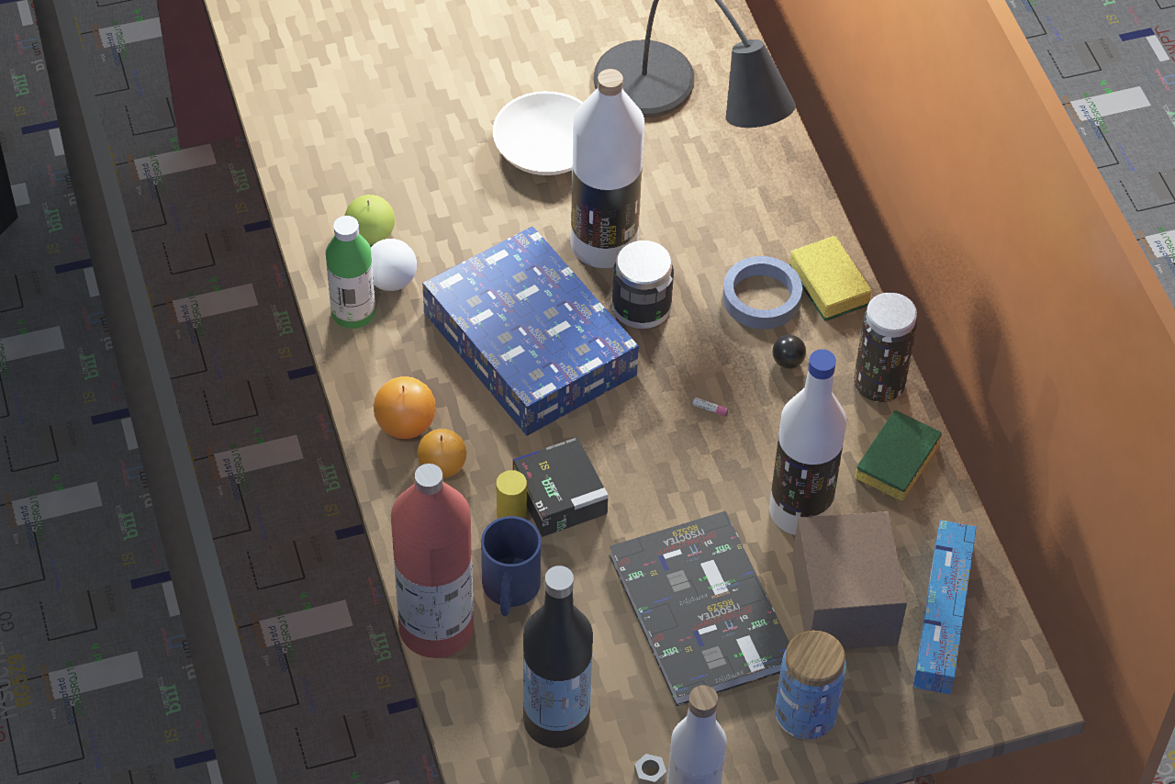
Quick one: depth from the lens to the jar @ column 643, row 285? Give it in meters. 3.32 m
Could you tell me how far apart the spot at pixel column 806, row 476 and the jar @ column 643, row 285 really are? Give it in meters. 0.36 m
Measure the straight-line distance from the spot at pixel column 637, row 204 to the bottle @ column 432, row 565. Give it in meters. 0.66 m
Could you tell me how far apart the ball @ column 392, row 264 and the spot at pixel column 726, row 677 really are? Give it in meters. 0.70 m
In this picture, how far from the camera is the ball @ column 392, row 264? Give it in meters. 3.38 m
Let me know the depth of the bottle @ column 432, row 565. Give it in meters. 2.95 m
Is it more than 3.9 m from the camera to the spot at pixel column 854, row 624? No
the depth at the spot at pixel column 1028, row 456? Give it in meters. 3.35 m
